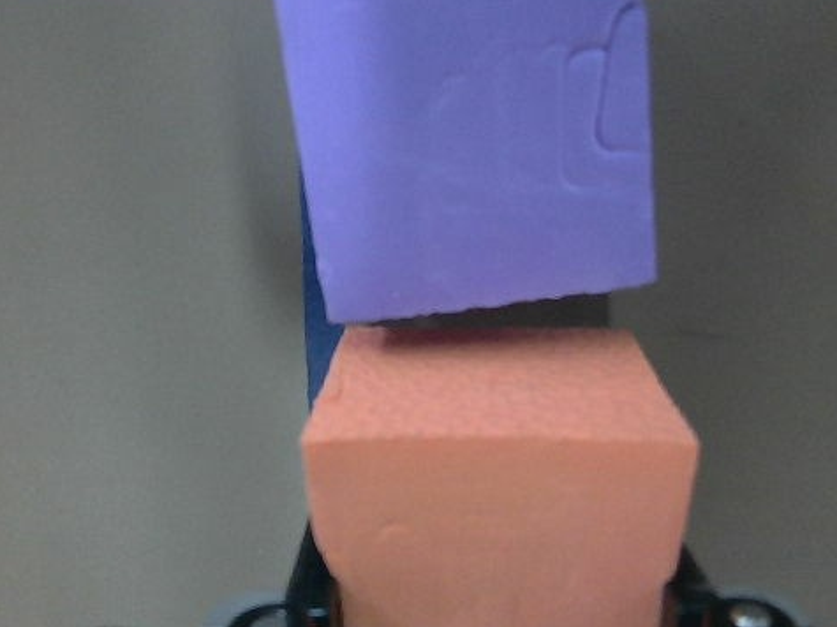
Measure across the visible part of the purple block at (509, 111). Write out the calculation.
Actual span ≈ 5.5 cm
Edges: (297, 138), (649, 94)
Apparent span = √((649 - 297)² + (138 - 94)²) = 355 px
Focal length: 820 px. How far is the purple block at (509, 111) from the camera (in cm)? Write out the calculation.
Depth = focal length · actual span / apparent span = 820 · 5.5 / 355 = 12.7 cm
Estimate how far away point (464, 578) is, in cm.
12.2
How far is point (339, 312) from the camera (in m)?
0.138
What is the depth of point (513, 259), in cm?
13.2
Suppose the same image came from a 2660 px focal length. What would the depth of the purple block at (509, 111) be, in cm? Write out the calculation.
Depth = focal length · actual span / apparent span = 2660 · 5.5 / 355 = 41.2 cm
